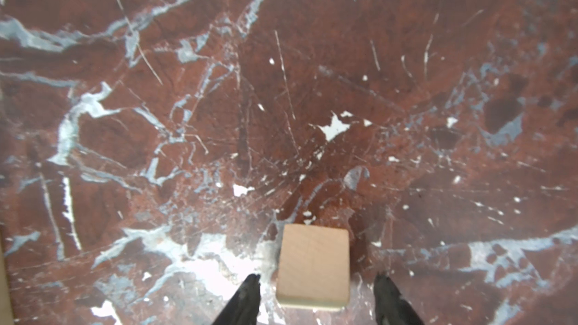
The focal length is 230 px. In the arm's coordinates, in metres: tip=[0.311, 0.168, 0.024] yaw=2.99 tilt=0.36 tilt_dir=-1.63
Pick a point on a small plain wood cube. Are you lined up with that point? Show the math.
Small plain wood cube: at (314, 256)
Going straight down, the gripper lands at: (311, 285)
Gap right in the picture: about 0.002 m
Gap up in the picture: about 0.009 m
Picture right, in the arm's axes = (cos(yaw), sin(yaw)) = (cos(2.99), sin(2.99)) = (-0.989, 0.151)
Picture up, in the arm's axes = (-sin(yaw), cos(yaw)) = (-0.151, -0.989)
Move = gap right * picture right + gap up * picture up = 0.002 * (-0.989, 0.151) + 0.009 * (-0.151, -0.989) = (-0.003, -0.009) m
Target = tip + move = (0.311, 0.168) + (-0.003, -0.009) = (0.308, 0.159) m
Length of the move = sqrt((-0.003)^2 + (-0.009)^2) = 0.009 m
Lined up (within 0.02 m)? 0.009 < 0.02, so yes
